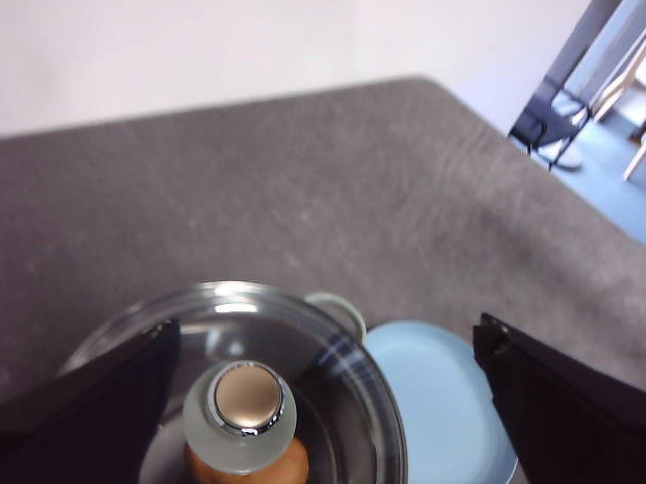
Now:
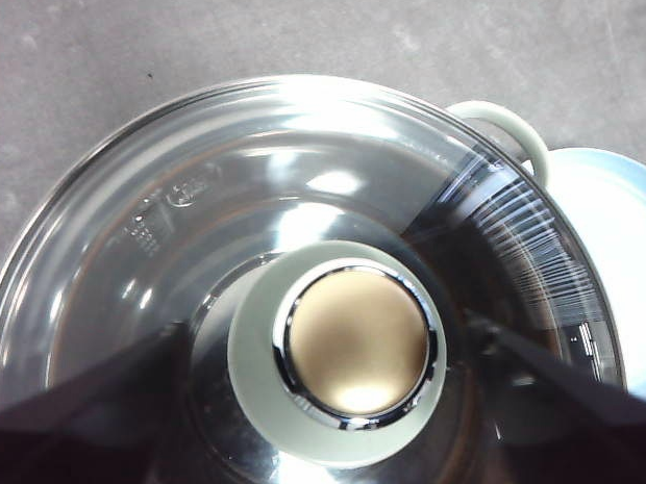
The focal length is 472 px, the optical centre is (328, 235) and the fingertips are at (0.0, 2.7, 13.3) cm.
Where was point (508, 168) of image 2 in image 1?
[344, 333]
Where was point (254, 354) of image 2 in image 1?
[198, 417]
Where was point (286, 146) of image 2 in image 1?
[215, 325]
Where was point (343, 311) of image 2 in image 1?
[239, 383]
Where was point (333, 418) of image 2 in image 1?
[238, 430]
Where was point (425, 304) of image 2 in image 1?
[281, 382]
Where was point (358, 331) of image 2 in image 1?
[246, 391]
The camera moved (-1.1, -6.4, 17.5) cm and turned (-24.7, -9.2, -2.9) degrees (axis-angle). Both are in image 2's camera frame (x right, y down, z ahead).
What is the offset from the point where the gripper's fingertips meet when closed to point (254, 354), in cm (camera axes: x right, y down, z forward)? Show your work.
In image 1: (198, 417)
Lens distortion: small
With the camera's turn undone = (198, 417) rotated by (24.7, 9.2, 2.9) degrees = (280, 199)
Parallax in y = 199 - 354 = -155 px
Pixels from centre = 199 - 235 = -36 px
Depth = (focal length * move down - pixels from centre * move ahead) / parallax = (472 * (-6.4) - (-36) * 17.5) / (-155) = (-3020.8 - (-630)) / (-155) = -2390.8 / (-155) = 15.4 cm
Right of the camera = (x - centre x) * depth / focal length = (254 - 328) * 15.4 / 472 = -2.4 cm
Down from the camera = (y - centre y) * depth / focal length = (354 - 235) * 15.4 / 472 = 3.9 cm
Offset = (right, down, depth) - fingertips = (-2.4, 3.9, 15.4) - (0.0, 2.7, 13.3) = (-2.4, 1.2, 2.1) cm
Would closing now pinch that exact spot? no
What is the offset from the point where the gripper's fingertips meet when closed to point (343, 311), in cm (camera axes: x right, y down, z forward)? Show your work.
In image 1: (239, 383)
Lens distortion: small
With the camera's turn undone = (239, 383) rotated by (24.7, 9.2, 2.9) degrees = (317, 171)
Parallax in y = 171 - 311 = -140 px
Pixels from centre = 171 - 235 = -64 px
Depth = (focal length * move down - pixels from centre * move ahead) / parallax = (472 * (-6.4) - (-64) * 17.5) / (-140) = (-3020.8 - (-1120)) / (-140) = -1900.8 / (-140) = 13.6 cm
Right of the camera = (x - centre x) * depth / focal length = (343 - 328) * 13.6 / 472 = 0.4 cm
Down from the camera = (y - centre y) * depth / focal length = (311 - 235) * 13.6 / 472 = 2.2 cm
Offset = (right, down, depth) - fingertips = (0.4, 2.2, 13.6) - (0.0, 2.7, 13.3) = (0.4, -0.5, 0.3) cm
Would closing now pinch that exact spot? yes
